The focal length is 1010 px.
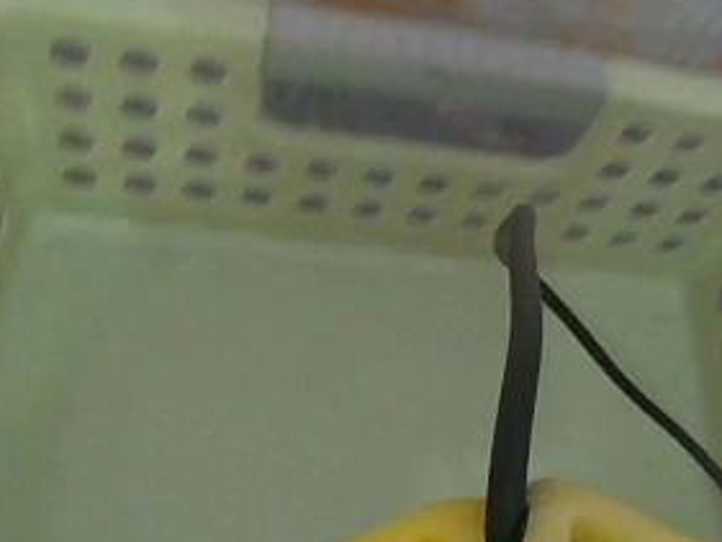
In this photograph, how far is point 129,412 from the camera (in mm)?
260

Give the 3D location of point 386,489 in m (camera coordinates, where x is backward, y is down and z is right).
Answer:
(-0.262, 0.054, 0.007)

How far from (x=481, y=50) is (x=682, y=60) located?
0.364ft

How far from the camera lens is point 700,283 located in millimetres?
291

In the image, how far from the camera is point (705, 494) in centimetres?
27.2

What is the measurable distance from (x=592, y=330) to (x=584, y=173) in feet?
0.179

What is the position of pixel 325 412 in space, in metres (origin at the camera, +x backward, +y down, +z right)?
(-0.269, 0.036, -0.008)

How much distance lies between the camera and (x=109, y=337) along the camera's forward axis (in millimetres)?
268

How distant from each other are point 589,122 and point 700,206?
0.158 feet

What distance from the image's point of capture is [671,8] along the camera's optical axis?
0.289 metres

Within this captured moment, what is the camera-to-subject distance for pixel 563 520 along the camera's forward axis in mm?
84

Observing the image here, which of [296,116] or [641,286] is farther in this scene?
[641,286]

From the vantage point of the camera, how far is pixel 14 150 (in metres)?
0.242

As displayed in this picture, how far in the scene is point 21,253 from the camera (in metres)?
0.269

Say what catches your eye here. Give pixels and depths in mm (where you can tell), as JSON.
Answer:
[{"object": "black cable", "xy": [517, 373]}, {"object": "pale yellow basket", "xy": [443, 78], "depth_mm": 227}]

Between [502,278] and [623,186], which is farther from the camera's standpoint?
[502,278]

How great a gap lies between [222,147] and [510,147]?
72mm

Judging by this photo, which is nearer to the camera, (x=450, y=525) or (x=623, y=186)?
(x=450, y=525)
